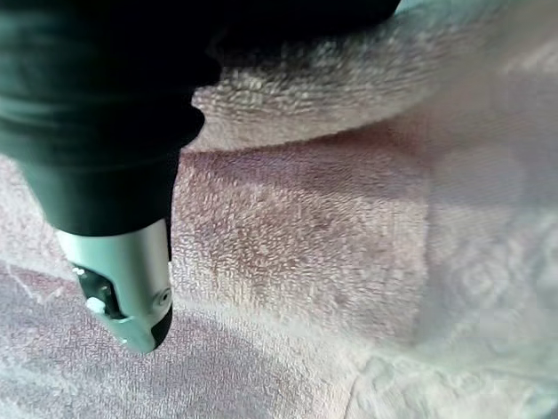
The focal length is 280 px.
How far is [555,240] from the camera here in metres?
0.109

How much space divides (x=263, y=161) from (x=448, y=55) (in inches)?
2.69

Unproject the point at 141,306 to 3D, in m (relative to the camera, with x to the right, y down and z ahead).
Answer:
(-0.035, 0.025, 0.069)

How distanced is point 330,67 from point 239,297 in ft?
0.327

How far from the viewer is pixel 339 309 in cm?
12.3

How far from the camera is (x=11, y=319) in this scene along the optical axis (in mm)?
143

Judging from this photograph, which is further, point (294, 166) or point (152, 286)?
point (294, 166)

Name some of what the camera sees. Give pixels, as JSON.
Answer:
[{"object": "cloth", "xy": [334, 236]}]

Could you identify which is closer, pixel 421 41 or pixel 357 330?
pixel 421 41

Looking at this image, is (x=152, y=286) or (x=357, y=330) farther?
(x=357, y=330)

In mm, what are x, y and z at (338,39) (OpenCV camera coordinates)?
(17, -48, 83)

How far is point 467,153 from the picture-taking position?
0.367ft

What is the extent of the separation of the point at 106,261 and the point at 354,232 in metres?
0.090

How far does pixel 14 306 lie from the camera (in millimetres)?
142

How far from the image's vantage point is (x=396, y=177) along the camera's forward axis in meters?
0.116

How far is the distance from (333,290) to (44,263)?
14.2cm

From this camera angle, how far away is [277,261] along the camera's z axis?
0.122 m

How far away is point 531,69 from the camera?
0.318 feet
